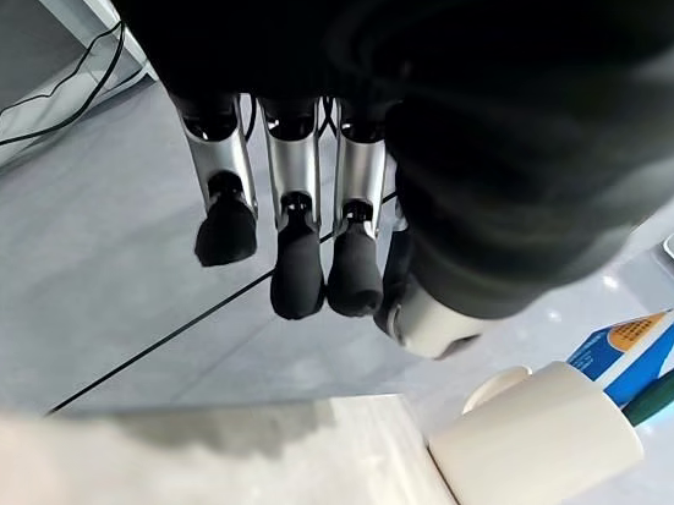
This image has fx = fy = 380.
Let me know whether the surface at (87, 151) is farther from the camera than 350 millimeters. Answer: Yes.
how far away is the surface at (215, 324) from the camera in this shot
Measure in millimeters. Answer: About 504 millimeters.
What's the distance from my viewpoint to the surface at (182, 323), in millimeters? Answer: About 511 millimeters.
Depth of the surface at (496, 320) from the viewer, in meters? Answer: About 0.099 meters.
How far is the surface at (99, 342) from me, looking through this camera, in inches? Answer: About 20.6 inches.
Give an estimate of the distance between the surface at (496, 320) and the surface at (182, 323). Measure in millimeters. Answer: About 487 millimeters.
